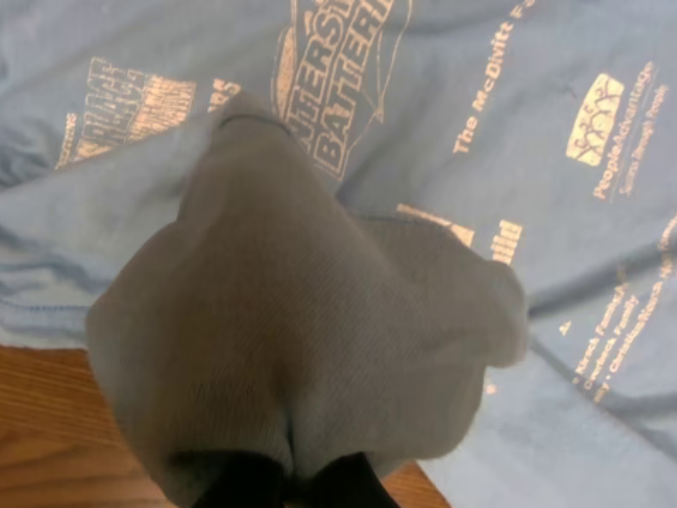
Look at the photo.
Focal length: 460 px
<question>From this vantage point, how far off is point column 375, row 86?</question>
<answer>217 millimetres</answer>
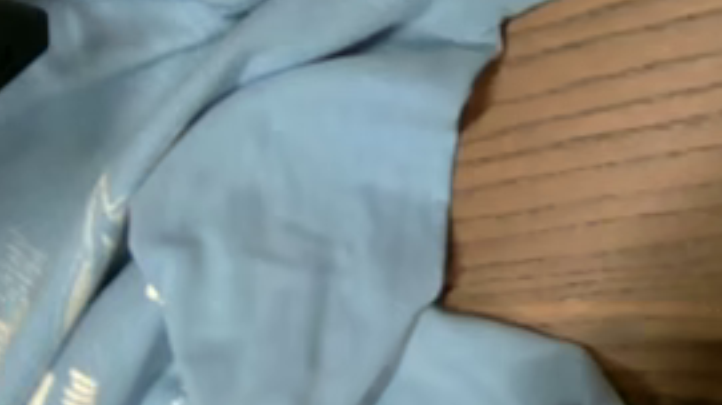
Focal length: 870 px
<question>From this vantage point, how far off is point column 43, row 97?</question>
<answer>346 millimetres</answer>
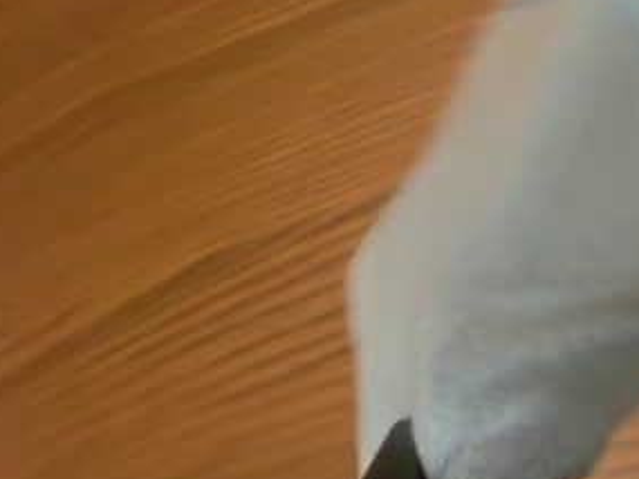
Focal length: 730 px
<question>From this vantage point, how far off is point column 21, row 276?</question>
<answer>428 millimetres</answer>
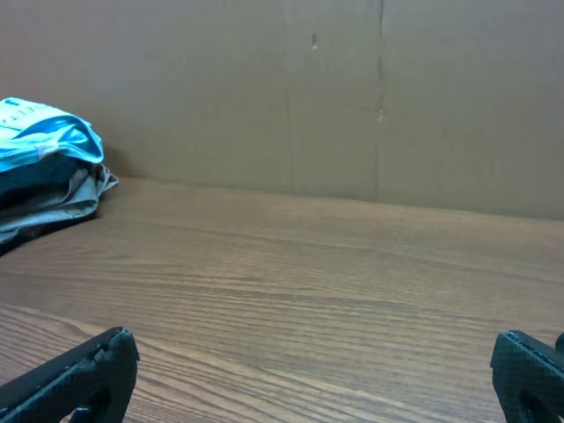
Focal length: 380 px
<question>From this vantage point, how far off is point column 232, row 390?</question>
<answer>311 millimetres</answer>
